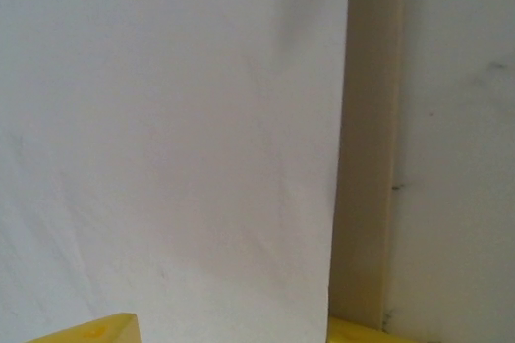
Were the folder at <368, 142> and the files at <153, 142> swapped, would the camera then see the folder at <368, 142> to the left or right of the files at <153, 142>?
Left.
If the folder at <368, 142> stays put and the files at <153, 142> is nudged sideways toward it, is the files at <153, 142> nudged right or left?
Right.
